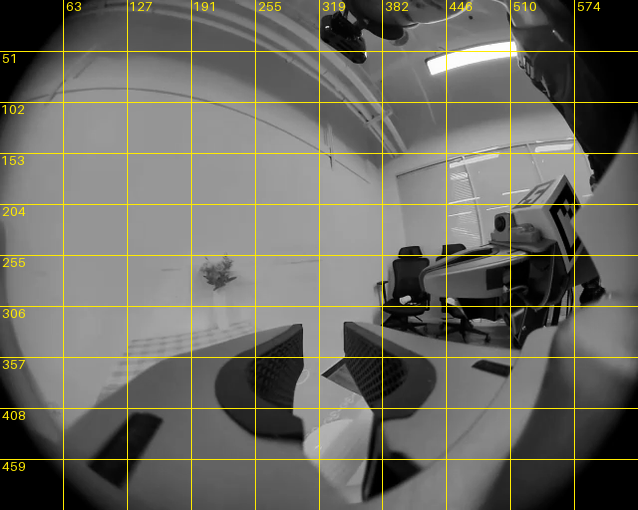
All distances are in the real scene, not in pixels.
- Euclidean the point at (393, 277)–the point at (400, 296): 0.4 m.
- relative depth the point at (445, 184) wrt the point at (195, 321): 1.2 m.
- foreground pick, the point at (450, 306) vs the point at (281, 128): The point at (281, 128).
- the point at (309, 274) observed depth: 1.1 m.
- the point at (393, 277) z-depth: 2.2 m.
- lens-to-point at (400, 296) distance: 1.9 m.
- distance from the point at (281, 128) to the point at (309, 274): 1.2 m.
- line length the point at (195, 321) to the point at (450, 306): 2.1 m.
